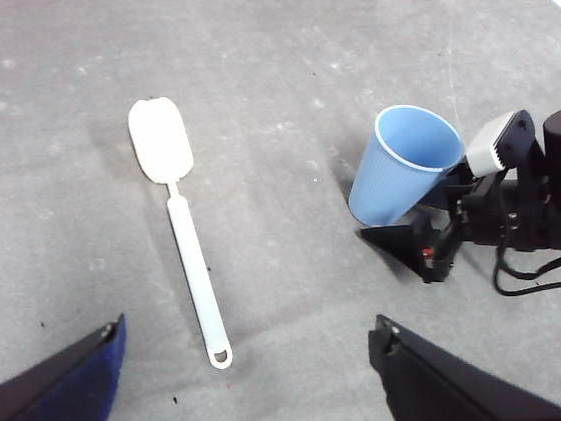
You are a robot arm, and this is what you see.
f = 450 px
Would lifting the cup straight up in the picture leave it on the right side of the image?
a) no b) yes
b) yes
Of the right or left border of the picture, which does the cup sit nearer to?
a) left b) right
b) right
